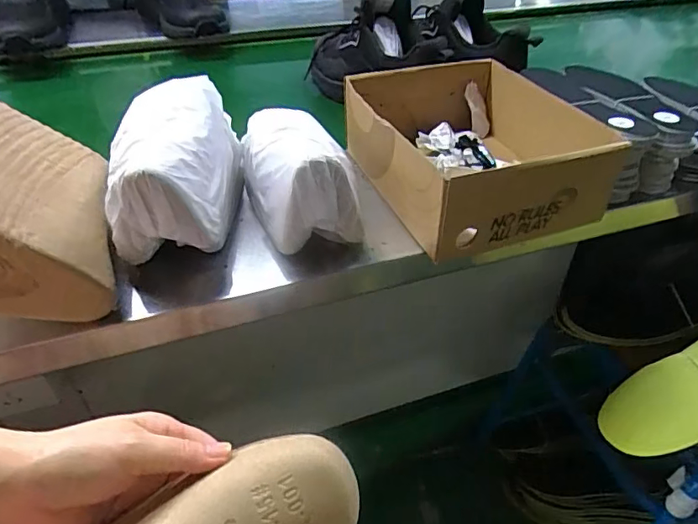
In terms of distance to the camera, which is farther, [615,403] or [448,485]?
[448,485]

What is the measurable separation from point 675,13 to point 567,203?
110.4 centimetres

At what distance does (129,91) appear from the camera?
1042 millimetres

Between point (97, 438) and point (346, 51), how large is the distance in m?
0.717

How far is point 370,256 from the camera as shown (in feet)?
1.745

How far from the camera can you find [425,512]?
101.6 centimetres

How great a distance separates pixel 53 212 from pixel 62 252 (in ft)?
0.128

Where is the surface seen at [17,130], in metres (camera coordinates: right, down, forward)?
(-0.292, -0.116, 0.475)

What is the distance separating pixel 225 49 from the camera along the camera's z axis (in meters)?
1.030

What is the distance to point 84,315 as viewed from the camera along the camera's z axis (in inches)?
17.74

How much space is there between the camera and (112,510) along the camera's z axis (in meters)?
0.310

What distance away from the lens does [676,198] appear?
0.594 metres

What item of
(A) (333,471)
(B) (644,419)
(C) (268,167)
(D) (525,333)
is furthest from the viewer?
(D) (525,333)

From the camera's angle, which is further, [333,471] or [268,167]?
[268,167]

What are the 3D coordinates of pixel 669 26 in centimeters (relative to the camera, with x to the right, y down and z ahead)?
(83.6, -61.4, 129.8)

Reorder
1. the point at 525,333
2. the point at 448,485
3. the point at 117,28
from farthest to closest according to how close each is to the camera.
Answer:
the point at 117,28 → the point at 448,485 → the point at 525,333

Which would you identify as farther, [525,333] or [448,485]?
[448,485]

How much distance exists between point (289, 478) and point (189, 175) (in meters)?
0.272

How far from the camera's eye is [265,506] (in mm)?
300

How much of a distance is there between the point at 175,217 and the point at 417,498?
2.779 feet

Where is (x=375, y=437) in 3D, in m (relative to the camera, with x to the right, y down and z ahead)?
(0.063, 0.396, 1.141)

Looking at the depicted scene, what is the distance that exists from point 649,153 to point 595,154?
121mm

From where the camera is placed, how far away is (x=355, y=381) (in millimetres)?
841
